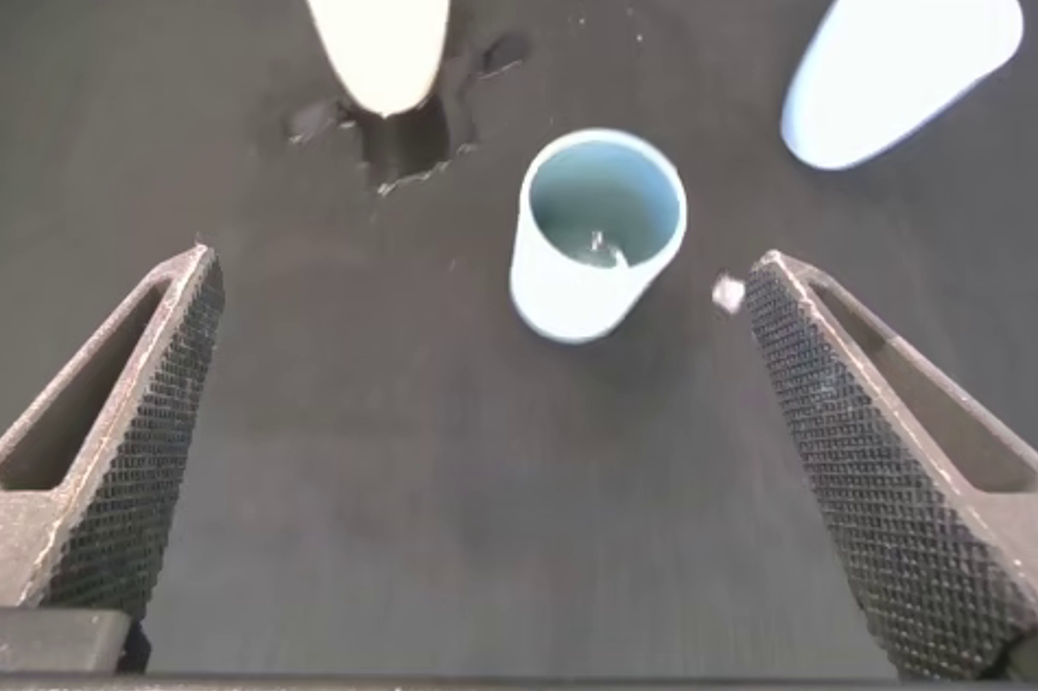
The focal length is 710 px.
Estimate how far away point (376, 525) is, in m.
0.358
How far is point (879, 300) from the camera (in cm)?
38.0
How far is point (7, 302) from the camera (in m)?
0.415
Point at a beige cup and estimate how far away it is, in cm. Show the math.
Position in the image: (374, 5)
Endpoints: (310, 14), (445, 20)
Apparent size = √((445 − 310)² + (20 − 14)²) = 135 px
True size ≈ 7.5 cm
Distance = focal length × true size ÷ apparent size = 710 × 7.5 ÷ 135 = 39.4 cm
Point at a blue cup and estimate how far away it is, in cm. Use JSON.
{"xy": [899, 51], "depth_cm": 32.4}
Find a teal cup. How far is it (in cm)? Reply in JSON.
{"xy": [599, 230], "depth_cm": 39.6}
